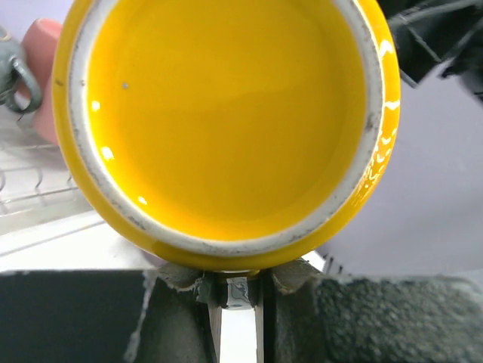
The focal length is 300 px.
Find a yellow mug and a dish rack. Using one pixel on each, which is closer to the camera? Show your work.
Yellow mug: pixel (227, 128), depth: about 7.1 cm
Dish rack: pixel (41, 193), depth: about 39.4 cm
Compare the depths: 7.1 < 39.4
Closer to the camera: yellow mug
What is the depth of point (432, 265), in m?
0.65
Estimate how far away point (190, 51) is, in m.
0.07
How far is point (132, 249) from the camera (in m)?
0.41
